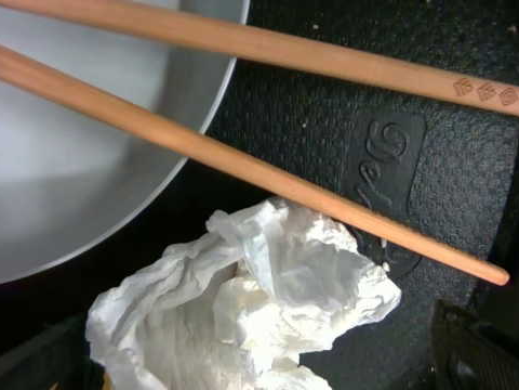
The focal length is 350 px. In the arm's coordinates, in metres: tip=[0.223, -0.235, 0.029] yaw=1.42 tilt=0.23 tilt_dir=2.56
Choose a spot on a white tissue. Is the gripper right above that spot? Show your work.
White tissue: pixel (248, 298)
Where the gripper would land: (267, 314)
Offset right in the picture ~ -0.005 m
Offset up in the picture ~ 0.003 m
Picture right, in the arm's axes = (cos(yaw), sin(yaw)) = (cos(1.42), sin(1.42)) = (0.150, 0.989)
Picture up, in the arm's axes = (-sin(yaw), cos(yaw)) = (-0.989, 0.150)
Move = offset right * picture right + offset up * picture up = -0.005 * (0.150, 0.989) + 0.003 * (-0.989, 0.150) = (-0.004, -0.004) m
Goal = tip + move = (0.223, -0.235) + (-0.004, -0.004) = (0.219, -0.239) m
Length of the move = sqrt((-0.004)**2 + (-0.004)**2) = 0.006 m
Lined up (within 0.02 m)? 0.006 < 0.02, so yes
